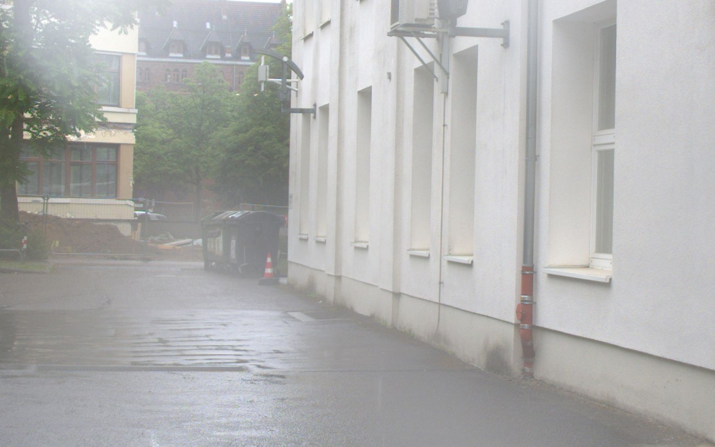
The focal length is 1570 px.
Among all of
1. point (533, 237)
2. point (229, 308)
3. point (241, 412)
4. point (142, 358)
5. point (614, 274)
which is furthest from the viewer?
point (229, 308)

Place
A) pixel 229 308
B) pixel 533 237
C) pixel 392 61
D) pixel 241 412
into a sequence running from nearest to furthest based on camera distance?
pixel 241 412 → pixel 533 237 → pixel 392 61 → pixel 229 308

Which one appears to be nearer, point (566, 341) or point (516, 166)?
point (566, 341)

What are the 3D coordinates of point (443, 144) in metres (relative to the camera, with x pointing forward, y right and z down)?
(19.64, 1.07, -0.98)

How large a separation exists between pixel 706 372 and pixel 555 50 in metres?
4.44

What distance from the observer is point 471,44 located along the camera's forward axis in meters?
17.4

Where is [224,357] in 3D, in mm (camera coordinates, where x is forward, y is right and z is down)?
(17107, -1447, 1450)

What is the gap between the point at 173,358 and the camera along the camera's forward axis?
17024 mm

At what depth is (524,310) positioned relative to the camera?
15028 millimetres

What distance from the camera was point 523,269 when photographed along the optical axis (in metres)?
15.2

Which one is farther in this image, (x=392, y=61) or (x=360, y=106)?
(x=360, y=106)

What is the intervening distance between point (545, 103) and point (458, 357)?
3.71m

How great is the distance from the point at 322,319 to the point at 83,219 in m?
40.5

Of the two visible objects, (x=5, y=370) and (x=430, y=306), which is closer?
(x=5, y=370)

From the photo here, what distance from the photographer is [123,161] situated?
72.9 metres

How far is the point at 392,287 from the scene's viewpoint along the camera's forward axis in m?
21.1

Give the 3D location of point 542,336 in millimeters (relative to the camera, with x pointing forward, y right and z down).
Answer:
(14813, 1742, 1055)

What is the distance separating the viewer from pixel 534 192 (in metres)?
14.9

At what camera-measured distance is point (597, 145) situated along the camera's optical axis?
14443 mm

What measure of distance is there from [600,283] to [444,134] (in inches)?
254

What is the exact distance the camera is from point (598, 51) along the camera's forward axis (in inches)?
568

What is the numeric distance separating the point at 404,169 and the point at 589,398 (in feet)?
23.6

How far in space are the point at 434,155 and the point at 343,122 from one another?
25.5 ft
